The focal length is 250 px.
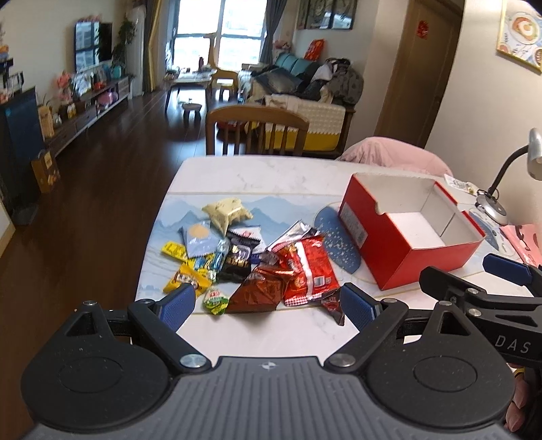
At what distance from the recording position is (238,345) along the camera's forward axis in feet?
1.01

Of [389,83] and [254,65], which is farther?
[254,65]

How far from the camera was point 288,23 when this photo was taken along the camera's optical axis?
3517 millimetres

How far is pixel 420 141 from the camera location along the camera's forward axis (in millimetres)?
2436

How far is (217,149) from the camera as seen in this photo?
238.3 centimetres

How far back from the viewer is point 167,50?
3.60 m

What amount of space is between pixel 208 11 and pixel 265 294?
5.10m

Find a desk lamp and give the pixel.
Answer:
(495,203)

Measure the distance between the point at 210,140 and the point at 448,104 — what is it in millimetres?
1300

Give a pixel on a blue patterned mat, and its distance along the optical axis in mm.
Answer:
(335, 244), 480 mm

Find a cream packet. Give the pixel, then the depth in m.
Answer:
(227, 212), 0.442 m

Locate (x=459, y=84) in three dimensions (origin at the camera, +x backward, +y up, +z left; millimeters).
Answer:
(-919, 769, -1044)

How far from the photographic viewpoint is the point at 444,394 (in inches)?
1.52

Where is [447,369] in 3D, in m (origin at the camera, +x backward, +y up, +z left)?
(-0.046, -0.038, -0.048)

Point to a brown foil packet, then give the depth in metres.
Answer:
[259,291], 0.320 metres

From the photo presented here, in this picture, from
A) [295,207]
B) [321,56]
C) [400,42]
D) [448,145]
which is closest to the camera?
[295,207]

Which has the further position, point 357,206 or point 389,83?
point 389,83

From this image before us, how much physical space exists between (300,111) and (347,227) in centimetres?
170.7

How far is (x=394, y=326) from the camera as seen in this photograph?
2.92 inches

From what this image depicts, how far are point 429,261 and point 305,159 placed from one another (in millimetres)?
475

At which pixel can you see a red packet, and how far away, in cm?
(310, 267), 38.1 cm

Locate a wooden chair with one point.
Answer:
[257,130]

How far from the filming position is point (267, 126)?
202.6cm
